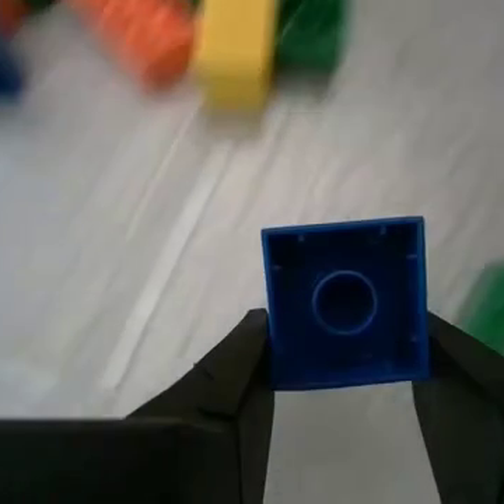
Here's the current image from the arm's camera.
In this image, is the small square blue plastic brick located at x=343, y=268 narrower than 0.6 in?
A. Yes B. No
B. No
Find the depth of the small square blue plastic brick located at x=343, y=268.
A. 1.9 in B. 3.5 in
B. 3.5 in
